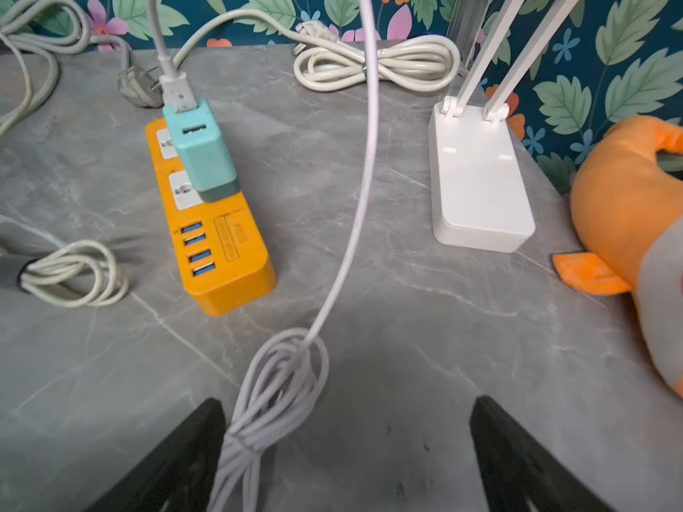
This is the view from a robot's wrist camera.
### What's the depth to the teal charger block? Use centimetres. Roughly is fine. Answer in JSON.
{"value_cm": 16}

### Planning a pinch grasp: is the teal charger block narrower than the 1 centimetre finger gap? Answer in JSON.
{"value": false}

